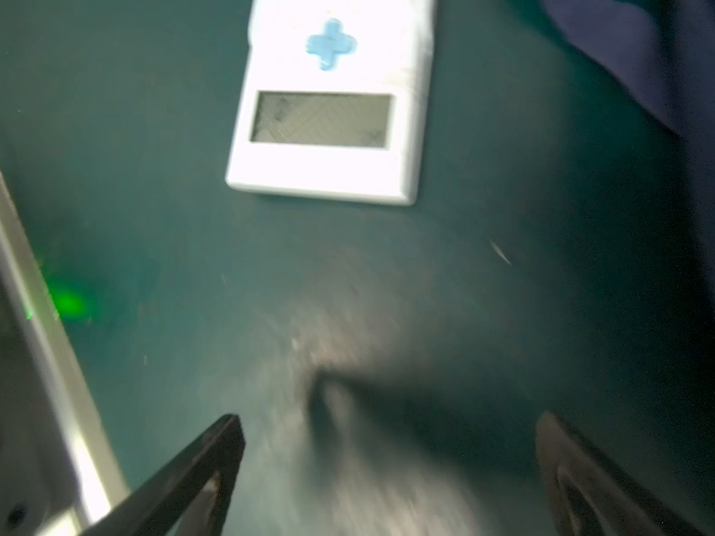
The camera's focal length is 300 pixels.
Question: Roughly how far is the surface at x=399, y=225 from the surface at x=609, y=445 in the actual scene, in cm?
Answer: 10.8 cm.

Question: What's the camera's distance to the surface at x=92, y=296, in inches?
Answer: 6.3 in.

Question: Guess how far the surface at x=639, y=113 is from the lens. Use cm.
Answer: 10.9 cm.

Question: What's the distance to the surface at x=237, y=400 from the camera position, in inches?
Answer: 5.3 in.

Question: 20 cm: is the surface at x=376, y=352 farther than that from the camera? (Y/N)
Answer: N.

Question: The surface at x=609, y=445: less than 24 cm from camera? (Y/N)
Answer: Y.

